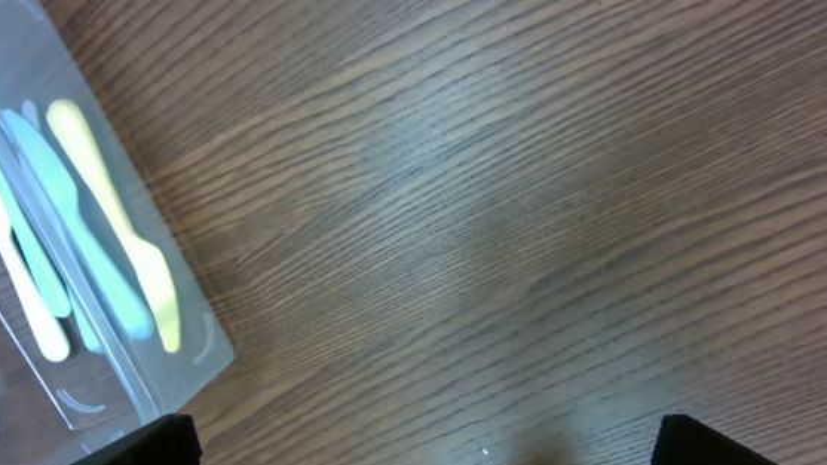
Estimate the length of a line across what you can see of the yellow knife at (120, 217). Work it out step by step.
True size ≈ 16.9 cm
Opposite edges: (59, 99), (181, 336)
Size in the image = √((181 - 59)² + (336 - 99)²) = 267 px
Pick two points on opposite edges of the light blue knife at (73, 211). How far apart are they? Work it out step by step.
True size ≈ 17.1 cm
Opposite edges: (16, 113), (146, 336)
Size in the image = √((146 - 16)² + (336 - 113)²) = 258 px
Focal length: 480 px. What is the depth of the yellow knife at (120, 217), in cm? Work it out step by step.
Depth = focal length · true size / size in the image = 480 · 16.9 / 267 = 30.4 cm
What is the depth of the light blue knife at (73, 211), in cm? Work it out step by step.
Depth = focal length · true size / size in the image = 480 · 17.1 / 258 = 31.8 cm
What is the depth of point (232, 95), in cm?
29.6
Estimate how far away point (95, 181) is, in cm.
31.5
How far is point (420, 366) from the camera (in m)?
0.310
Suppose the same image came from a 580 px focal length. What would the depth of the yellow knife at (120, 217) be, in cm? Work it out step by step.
Depth = focal length · true size / size in the image = 580 · 16.9 / 267 = 36.7 cm
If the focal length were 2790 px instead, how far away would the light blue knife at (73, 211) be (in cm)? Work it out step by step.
Depth = focal length · true size / size in the image = 2790 · 17.1 / 258 = 184.9 cm
